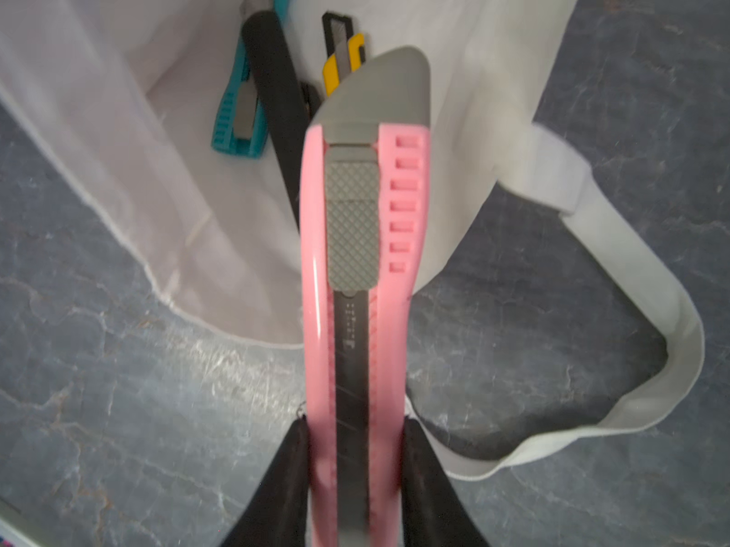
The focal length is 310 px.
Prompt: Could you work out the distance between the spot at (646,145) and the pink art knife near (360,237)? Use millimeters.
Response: approximately 242mm

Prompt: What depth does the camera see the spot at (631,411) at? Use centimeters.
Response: approximately 21.1cm

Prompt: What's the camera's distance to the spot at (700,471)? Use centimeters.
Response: approximately 21.1cm

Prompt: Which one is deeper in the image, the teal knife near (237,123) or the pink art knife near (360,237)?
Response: the teal knife

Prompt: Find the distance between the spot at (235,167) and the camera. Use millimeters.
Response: approximately 211mm

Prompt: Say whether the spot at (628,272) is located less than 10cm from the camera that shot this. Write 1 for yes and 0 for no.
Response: 0

